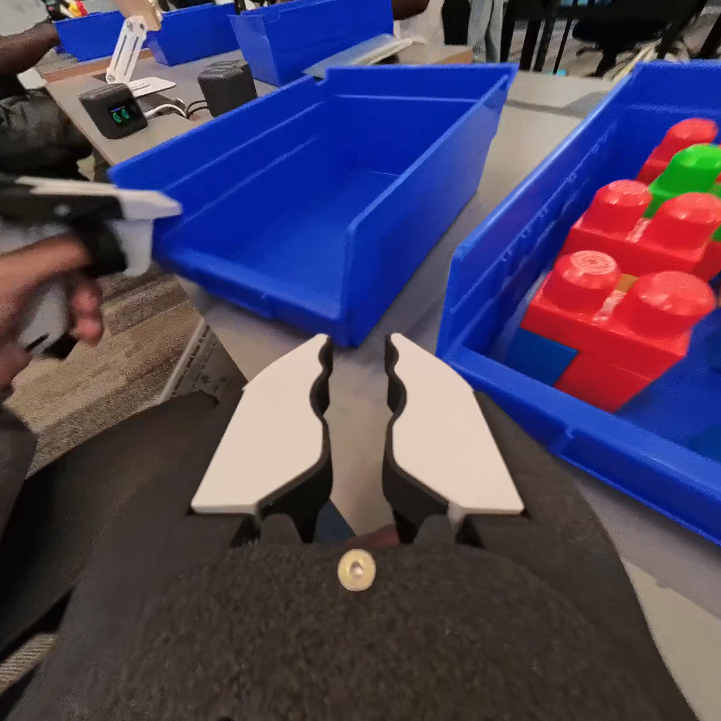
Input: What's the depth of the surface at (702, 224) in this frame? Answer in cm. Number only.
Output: 15.3
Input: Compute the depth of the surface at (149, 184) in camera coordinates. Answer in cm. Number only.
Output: 24.0
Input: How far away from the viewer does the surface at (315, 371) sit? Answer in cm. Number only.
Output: 10.2
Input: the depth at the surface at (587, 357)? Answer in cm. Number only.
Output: 15.7
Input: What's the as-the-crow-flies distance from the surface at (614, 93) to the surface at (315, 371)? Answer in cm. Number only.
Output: 27.2
